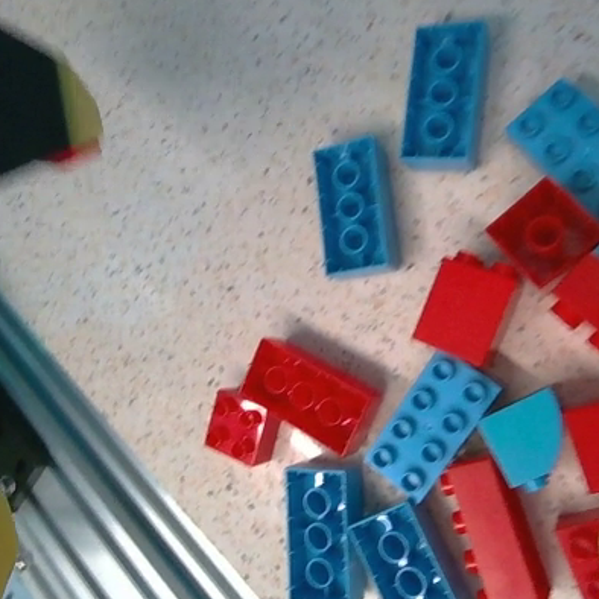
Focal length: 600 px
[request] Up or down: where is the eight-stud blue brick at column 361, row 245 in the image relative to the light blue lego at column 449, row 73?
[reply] Down
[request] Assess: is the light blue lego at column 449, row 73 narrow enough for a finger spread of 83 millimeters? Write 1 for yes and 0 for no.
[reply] 1
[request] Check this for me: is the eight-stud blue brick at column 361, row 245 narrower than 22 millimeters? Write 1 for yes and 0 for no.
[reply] 0
